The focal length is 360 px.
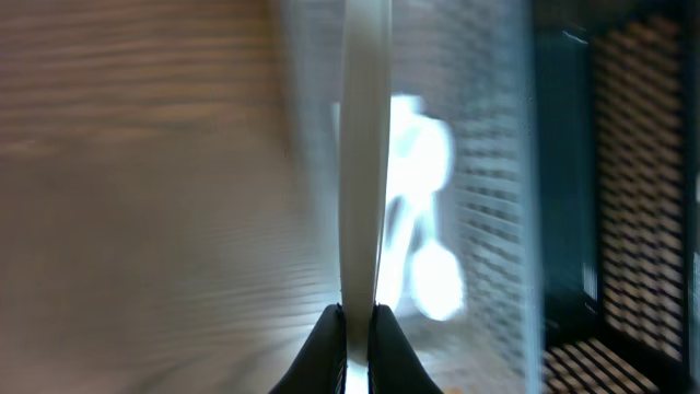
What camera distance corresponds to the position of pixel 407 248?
297 mm

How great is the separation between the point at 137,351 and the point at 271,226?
151 mm

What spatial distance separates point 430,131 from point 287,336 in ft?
0.680

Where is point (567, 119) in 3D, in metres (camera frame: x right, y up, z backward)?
(0.182, 0.066, -0.300)

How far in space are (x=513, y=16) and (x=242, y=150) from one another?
0.794 feet

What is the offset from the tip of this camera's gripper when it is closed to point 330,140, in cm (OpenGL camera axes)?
(-1.7, 7.9, -18.8)

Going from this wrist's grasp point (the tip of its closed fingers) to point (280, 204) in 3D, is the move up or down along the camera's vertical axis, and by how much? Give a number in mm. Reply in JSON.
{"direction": "up", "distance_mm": 28}

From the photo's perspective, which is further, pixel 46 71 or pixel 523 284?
pixel 523 284

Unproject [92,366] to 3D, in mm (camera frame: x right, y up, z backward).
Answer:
(-210, -136, -283)

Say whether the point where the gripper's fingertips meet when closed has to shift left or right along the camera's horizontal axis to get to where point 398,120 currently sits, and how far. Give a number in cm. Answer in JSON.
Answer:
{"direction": "right", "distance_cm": 3.8}

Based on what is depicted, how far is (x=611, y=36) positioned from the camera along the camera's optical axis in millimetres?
272

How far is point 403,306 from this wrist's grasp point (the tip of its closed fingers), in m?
0.223

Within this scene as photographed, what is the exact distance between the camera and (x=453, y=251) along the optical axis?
0.992ft

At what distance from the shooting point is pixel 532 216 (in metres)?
0.308

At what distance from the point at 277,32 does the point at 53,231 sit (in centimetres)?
22.8

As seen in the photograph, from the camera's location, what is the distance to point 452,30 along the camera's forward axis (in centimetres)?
28.1

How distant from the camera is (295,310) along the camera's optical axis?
29.7cm

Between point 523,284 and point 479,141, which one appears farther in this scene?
point 523,284

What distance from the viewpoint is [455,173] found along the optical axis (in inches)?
11.62

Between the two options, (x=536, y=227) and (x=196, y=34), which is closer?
(x=196, y=34)

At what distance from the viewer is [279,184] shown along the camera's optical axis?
0.282m

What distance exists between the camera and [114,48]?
0.256 m

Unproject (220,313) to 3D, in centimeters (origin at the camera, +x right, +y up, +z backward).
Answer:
(-10.9, -9.5, -29.0)

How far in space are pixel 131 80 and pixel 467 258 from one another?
300 millimetres

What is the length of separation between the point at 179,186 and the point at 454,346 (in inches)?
10.57
